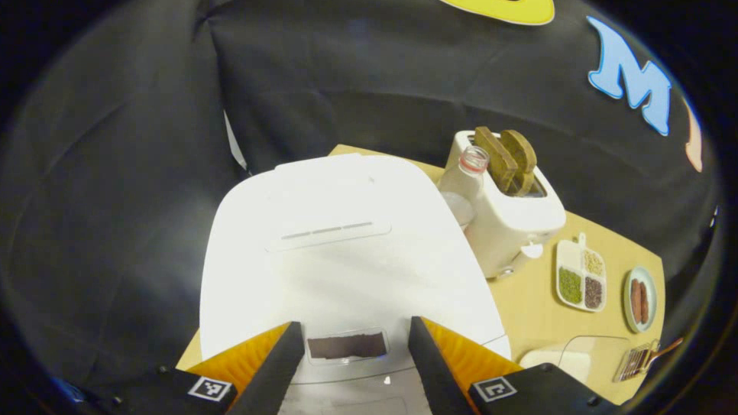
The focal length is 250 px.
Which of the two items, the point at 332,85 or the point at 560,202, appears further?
the point at 332,85

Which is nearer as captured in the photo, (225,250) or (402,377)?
(402,377)

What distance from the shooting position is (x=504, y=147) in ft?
1.01

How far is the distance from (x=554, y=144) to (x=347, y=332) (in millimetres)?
661

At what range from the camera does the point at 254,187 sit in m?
0.26

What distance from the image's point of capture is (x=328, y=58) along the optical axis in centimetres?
46.8

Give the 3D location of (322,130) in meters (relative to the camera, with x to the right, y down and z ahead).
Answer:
(-0.129, -0.248, 0.645)

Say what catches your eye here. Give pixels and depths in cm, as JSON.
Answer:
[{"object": "dark rectangular panel", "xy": [347, 345], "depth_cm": 14.2}, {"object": "white rice cooker", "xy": [341, 252], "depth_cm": 19.7}]

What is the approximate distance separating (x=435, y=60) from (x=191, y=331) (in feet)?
4.31

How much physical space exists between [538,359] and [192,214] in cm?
96.6

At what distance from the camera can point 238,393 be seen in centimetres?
5.8

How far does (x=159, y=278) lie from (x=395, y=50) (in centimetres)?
100.6

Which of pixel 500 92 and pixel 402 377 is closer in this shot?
pixel 402 377

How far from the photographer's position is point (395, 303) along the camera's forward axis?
16.6cm

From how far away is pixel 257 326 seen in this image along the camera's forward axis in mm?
149

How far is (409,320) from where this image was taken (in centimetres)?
15.6

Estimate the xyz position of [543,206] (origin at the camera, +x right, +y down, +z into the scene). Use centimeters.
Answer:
(24.2, -0.7, 27.6)

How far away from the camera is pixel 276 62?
487 millimetres
